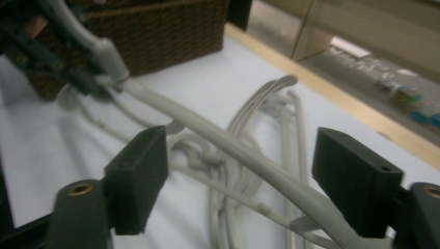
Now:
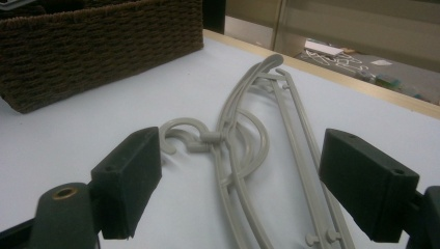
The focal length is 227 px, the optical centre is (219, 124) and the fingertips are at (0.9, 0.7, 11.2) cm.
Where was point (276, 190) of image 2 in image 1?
[261, 228]
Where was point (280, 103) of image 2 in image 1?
[283, 128]
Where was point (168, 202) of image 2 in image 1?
[166, 215]
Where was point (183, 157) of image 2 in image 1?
[184, 172]
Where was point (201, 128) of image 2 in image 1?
[204, 147]
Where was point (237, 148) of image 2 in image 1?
[234, 173]
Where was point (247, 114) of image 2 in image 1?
[250, 138]
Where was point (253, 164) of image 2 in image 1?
[245, 194]
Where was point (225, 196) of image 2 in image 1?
[215, 219]
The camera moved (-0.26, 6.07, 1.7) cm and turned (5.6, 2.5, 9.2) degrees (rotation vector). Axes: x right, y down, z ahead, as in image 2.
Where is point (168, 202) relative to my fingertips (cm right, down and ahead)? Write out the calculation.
In image 1: (166, 215)
Lens distortion: small
With the camera's turn undone = (166, 215) rotated by (-5.6, -2.5, -9.2) degrees = (171, 252)
Parallax in y = 252 - 202 = 50 px
Pixels from centre = 252 - 124 = 128 px
Depth = (focal length * move down - pixels from centre * move ahead) / parallax = (227 * 6.07 - 128 * 1.7) / 50 = (1377.89 - 217.6) / 50 = 1160.29 / 50 = 23.2 cm
Right of the camera = (x - centre x) * depth / focal length = (168 - 219) * 23.2 / 227 = -5.2 cm
Down from the camera = (y - centre y) * depth / focal length = (202 - 124) * 23.2 / 227 = 8.0 cm
Offset = (right, down, depth) - fingertips = (-5.2, 8.0, 23.2) - (0.9, 0.7, 11.2) = (-6.1, 7.3, 12.0) cm
Is that point where the fingertips would close? no
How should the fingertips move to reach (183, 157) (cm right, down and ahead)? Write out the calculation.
In image 1: (184, 172)
Lens distortion: small
With the camera's turn undone = (184, 172) rotated by (-5.6, -2.5, -9.2) degrees = (183, 202)
Parallax in y = 202 - 157 = 45 px
Pixels from centre = 202 - 124 = 78 px
Depth = (focal length * move down - pixels from centre * move ahead) / parallax = (227 * 6.07 - 78 * 1.7) / 45 = (1377.89 - 132.6) / 45 = 1245.29 / 45 = 27.7 cm
Right of the camera = (x - centre x) * depth / focal length = (183 - 219) * 27.7 / 227 = -4.4 cm
Down from the camera = (y - centre y) * depth / focal length = (157 - 124) * 27.7 / 227 = 4.0 cm
Offset = (right, down, depth) - fingertips = (-4.4, 4.0, 27.7) - (0.9, 0.7, 11.2) = (-5.3, 3.3, 16.5) cm
Is that point where the fingertips would close? no
